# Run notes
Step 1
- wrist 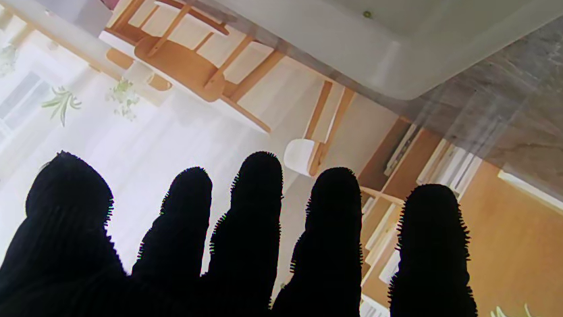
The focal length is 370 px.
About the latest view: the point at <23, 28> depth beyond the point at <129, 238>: 0.154 m.
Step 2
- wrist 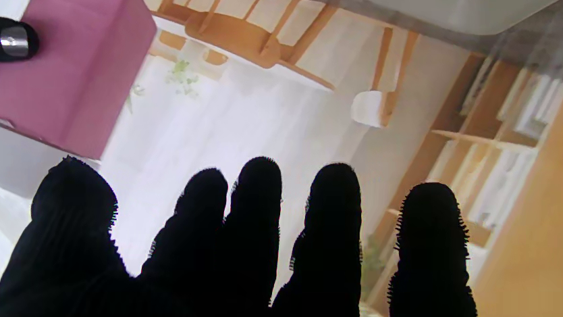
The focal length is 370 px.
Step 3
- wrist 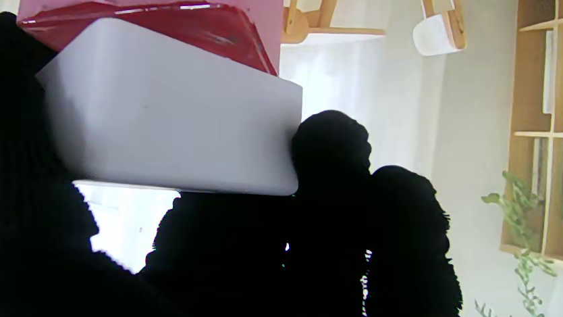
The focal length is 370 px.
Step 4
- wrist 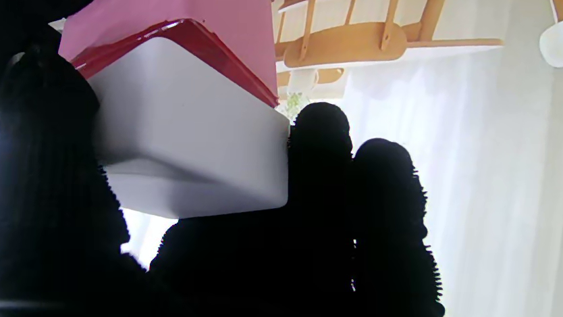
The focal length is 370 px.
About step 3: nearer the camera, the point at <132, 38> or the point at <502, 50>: The point at <132, 38>.
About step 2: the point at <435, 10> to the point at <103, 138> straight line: 0.269 m.
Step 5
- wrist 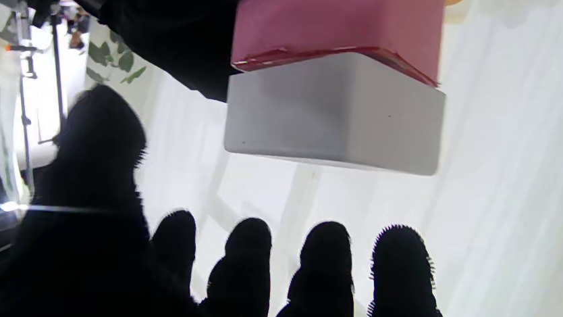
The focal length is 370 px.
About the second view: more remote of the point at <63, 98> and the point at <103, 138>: The point at <103, 138>.
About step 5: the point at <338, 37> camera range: 0.110 m.
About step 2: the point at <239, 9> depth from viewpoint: 0.577 m.
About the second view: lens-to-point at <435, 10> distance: 0.308 m.
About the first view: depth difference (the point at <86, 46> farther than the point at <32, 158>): 0.078 m.
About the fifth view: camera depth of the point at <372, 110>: 0.109 m.
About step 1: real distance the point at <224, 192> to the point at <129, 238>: 0.141 m.
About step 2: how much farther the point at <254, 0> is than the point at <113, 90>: 0.365 m.
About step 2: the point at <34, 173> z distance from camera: 0.182 m.
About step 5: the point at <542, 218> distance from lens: 0.383 m.
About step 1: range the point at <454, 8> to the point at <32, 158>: 0.563 m.
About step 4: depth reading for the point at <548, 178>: 0.357 m.
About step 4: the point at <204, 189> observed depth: 0.105 m.
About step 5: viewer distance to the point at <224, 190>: 0.721 m.
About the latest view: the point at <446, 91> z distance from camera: 0.453 m.
